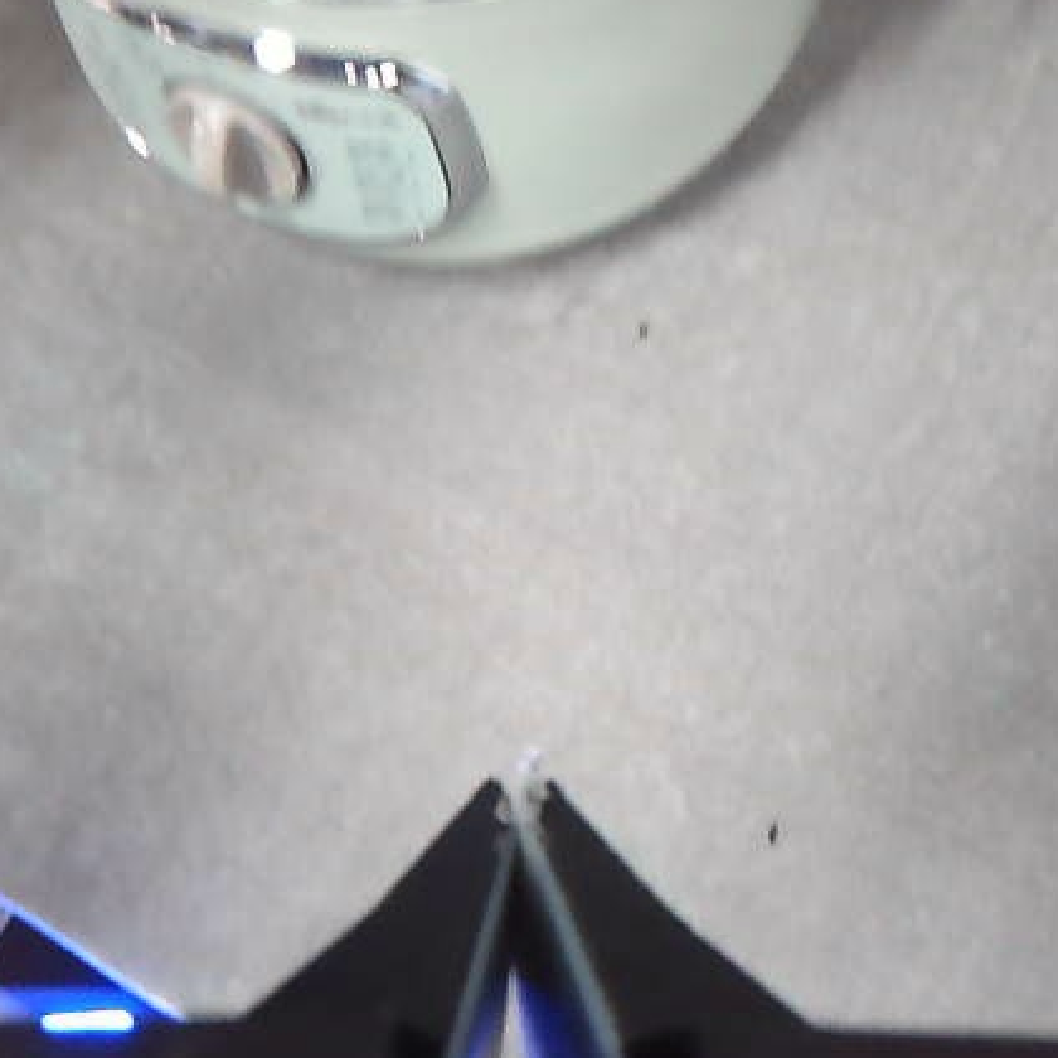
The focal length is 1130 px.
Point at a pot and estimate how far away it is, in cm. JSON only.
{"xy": [585, 112], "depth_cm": 30.3}
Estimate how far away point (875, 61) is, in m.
0.39
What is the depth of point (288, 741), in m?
0.35
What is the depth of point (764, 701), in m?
0.35
